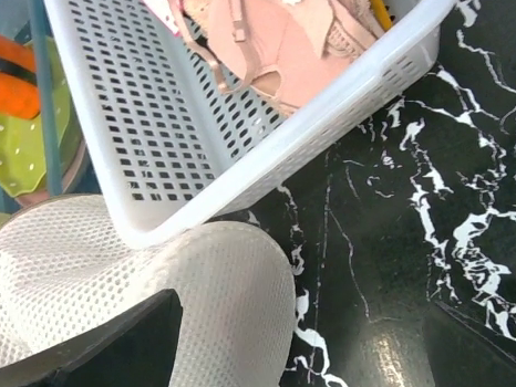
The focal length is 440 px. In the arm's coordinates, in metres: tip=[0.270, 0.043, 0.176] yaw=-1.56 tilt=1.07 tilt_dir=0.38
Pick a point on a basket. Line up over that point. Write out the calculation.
Basket: at (185, 154)
Spot straight below the gripper: (438, 300)
Offset right in the picture ≈ -0.193 m
Offset up in the picture ≈ 0.122 m
Picture right, in the arm's axes = (cos(yaw), sin(yaw)) = (cos(-1.56), sin(-1.56)) = (0.011, -1.000)
Picture up, in the arm's axes = (-sin(yaw), cos(yaw)) = (1.000, 0.011)
Move = offset right * picture right + offset up * picture up = -0.193 * (0.011, -1.000) + 0.122 * (1.000, 0.011) = (0.120, 0.194) m
Target = tip + move = (0.270, 0.043) + (0.120, 0.194) = (0.390, 0.237) m
Length of the move = sqrt(0.120^2 + 0.194^2) = 0.228 m
Lined up before the move (within 0.02 m)? 0.228 >= 0.02, so no
